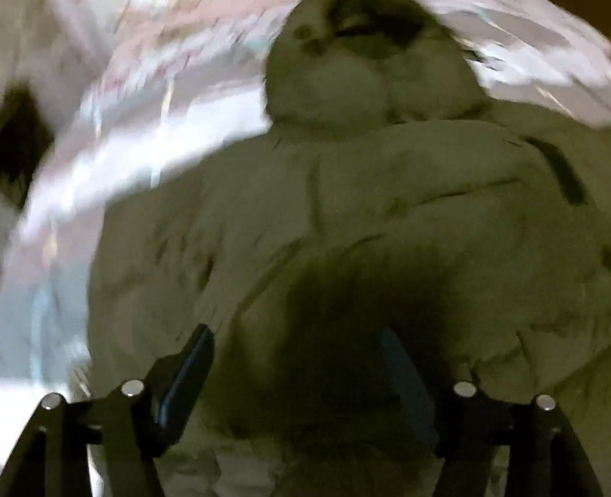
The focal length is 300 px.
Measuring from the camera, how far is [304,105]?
0.289 metres

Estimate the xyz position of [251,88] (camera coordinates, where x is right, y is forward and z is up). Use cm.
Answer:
(-8.5, 42.5, 25.3)

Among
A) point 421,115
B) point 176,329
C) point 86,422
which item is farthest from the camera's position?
point 421,115

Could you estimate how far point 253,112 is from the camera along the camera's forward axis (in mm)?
385

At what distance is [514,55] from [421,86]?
1.397ft

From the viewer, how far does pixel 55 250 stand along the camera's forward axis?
0.327 meters

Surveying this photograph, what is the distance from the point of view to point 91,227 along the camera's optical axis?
1.092 feet

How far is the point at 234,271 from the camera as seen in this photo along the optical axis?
224mm

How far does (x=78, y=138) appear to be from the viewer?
0.493 m

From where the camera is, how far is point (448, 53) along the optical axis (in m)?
0.262

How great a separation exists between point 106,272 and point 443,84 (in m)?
0.384

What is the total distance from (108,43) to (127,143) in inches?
45.58

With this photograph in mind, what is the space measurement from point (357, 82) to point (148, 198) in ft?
0.801

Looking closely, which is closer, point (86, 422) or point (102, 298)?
point (86, 422)

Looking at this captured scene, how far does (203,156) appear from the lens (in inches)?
13.92

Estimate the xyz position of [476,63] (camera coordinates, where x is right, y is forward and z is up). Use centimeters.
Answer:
(31.0, 40.3, 33.2)

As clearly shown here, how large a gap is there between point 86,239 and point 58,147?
1.323ft

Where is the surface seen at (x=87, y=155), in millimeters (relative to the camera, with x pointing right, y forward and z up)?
(-408, 440, 175)

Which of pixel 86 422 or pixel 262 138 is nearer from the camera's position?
pixel 86 422

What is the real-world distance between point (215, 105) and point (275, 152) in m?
0.209

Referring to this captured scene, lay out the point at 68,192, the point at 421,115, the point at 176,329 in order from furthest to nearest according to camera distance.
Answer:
the point at 68,192, the point at 421,115, the point at 176,329

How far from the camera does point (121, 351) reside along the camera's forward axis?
0.202 m

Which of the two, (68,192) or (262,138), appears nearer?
(262,138)
